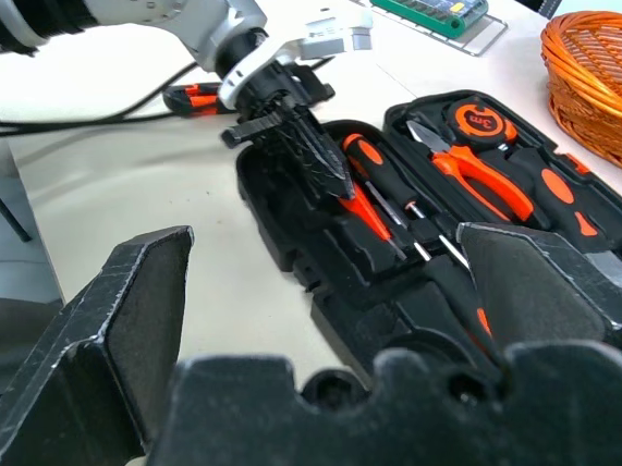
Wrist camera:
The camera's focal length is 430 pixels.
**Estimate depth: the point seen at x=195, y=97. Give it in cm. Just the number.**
36.4

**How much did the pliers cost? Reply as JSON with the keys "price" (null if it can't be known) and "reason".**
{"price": null, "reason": "The photo can't show what the pliers cost."}

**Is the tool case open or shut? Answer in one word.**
Open

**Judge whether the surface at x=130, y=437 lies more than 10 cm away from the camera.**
no

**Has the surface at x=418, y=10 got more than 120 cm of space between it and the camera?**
no

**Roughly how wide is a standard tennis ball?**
A standard tennis ball is about 6.7 centimetres across.

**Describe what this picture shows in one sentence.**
A robot arm's gripper reaches into a black case of orange and black hand tools on a pale table, with an orange basket nearby and another gripper's dark jaws in the foreground.

